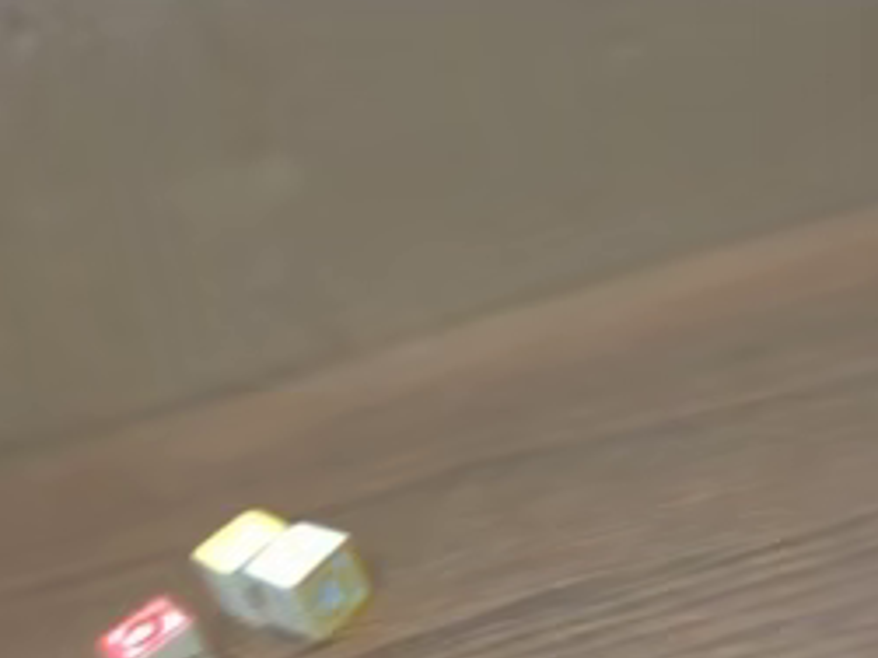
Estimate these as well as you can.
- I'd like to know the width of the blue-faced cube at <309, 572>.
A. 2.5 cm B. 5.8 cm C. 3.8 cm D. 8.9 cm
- C
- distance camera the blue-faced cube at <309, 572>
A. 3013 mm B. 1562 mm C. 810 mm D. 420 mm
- D
